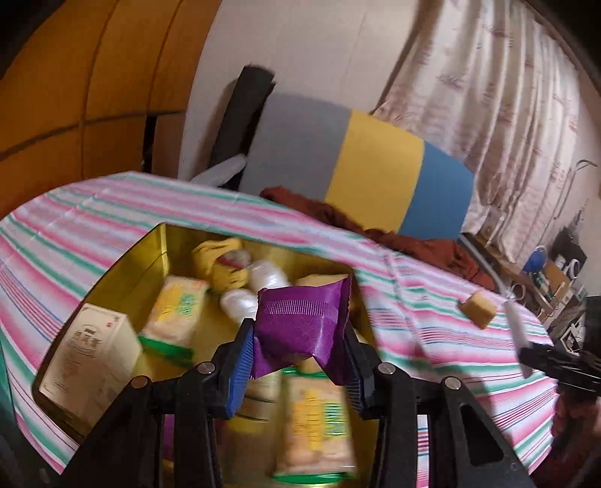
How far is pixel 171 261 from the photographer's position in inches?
11.12

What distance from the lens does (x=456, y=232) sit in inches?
37.94

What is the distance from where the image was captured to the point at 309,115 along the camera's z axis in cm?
81.7

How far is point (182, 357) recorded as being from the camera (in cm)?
17.5

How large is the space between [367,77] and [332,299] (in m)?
1.241

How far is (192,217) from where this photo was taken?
38.4 centimetres

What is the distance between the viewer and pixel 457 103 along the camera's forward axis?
0.780m

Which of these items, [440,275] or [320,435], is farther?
[440,275]

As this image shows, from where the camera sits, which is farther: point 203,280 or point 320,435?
point 203,280

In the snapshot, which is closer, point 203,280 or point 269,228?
point 203,280

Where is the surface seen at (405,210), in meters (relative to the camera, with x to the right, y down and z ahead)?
(0.484, -0.229, 0.923)

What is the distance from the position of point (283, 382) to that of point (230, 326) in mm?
86

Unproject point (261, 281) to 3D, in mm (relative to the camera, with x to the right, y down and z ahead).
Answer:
(-38, 22, 253)

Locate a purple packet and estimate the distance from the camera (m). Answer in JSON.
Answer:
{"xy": [304, 330], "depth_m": 0.096}

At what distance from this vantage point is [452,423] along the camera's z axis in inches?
1.66

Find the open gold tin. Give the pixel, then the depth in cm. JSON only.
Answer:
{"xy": [124, 259], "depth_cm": 19.5}

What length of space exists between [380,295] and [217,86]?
126.4 centimetres

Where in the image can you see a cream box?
[90,353]

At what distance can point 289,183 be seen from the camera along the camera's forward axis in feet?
2.998

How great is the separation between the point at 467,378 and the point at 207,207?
0.539 metres
